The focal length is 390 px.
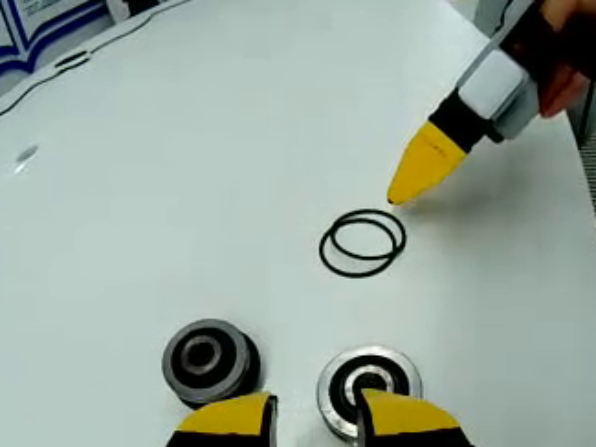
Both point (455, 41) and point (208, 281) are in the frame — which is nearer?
point (208, 281)

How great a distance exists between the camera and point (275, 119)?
343mm

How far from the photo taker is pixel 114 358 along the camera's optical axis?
188 mm

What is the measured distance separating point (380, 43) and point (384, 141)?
247 mm

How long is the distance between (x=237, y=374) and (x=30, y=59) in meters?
2.44

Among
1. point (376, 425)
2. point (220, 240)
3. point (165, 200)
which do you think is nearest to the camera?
point (376, 425)

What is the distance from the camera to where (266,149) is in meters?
0.31

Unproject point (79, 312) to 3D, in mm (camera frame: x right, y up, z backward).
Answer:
(-139, -57, -215)

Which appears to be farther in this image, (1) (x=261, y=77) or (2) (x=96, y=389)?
(1) (x=261, y=77)

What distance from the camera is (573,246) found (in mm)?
188

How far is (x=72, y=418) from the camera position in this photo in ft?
0.53

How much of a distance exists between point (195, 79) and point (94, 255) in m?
0.30

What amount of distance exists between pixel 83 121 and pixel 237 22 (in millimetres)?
379

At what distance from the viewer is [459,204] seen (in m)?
0.23

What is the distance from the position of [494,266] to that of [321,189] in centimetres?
12.4

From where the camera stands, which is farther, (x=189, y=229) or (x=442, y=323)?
(x=189, y=229)

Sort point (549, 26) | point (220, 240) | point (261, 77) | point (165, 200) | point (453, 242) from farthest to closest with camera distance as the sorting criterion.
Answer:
point (261, 77)
point (165, 200)
point (220, 240)
point (453, 242)
point (549, 26)

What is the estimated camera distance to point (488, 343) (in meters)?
0.16

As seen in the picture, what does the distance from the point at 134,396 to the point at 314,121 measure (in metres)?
0.26

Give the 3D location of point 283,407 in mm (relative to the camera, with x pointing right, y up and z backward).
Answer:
(-7, -82, -158)

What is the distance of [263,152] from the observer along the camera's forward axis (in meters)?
0.31

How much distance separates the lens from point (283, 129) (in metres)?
0.33

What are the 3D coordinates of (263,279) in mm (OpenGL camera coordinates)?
(-19, -31, -214)
